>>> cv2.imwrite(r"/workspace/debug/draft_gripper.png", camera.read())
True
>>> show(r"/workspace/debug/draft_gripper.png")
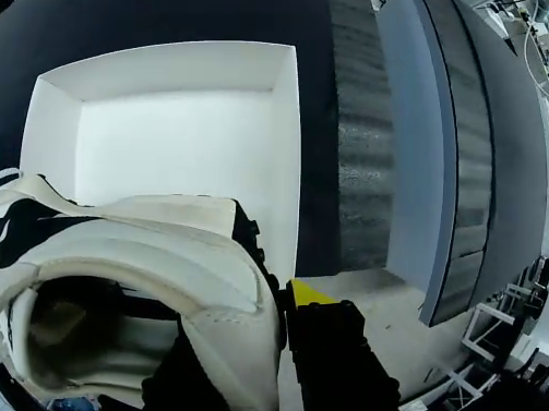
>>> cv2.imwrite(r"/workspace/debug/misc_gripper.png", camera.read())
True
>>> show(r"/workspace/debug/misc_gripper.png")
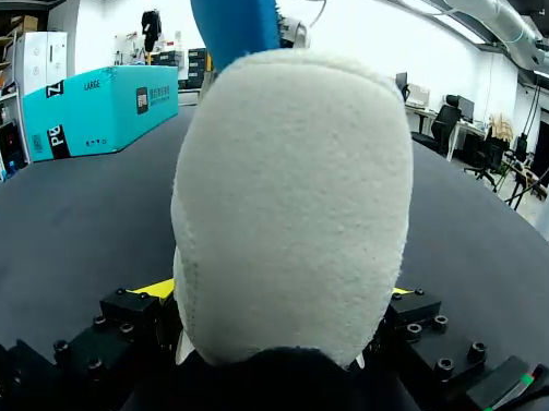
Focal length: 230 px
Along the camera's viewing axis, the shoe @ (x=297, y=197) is 46 millimetres out.
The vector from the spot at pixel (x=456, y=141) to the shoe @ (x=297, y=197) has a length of 4788 millimetres.
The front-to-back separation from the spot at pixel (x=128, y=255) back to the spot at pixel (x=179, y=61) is 2104 millimetres.
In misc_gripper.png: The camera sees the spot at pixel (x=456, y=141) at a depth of 3193 millimetres.
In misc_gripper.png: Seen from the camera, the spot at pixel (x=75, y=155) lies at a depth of 313 millimetres.
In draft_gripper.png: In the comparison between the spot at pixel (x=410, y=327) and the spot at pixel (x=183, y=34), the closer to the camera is the spot at pixel (x=183, y=34).
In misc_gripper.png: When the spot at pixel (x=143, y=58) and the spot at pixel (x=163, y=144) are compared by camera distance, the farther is the spot at pixel (x=143, y=58).
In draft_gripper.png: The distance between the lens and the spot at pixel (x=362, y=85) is 377 millimetres.
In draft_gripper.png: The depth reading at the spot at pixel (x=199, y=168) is 342 millimetres.
